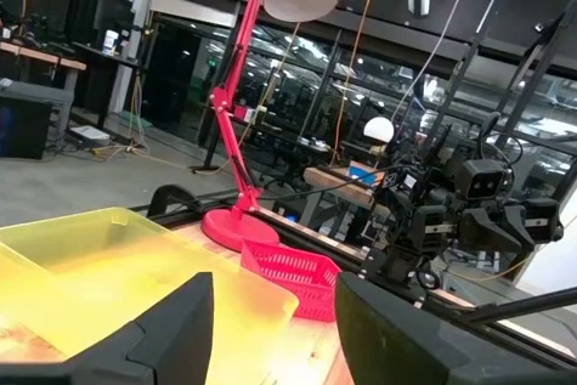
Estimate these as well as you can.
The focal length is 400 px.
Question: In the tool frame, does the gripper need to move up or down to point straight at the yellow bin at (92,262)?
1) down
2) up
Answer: 1

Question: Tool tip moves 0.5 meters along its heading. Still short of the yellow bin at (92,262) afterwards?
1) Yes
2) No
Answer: 2

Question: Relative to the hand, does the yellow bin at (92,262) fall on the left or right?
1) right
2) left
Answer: 2

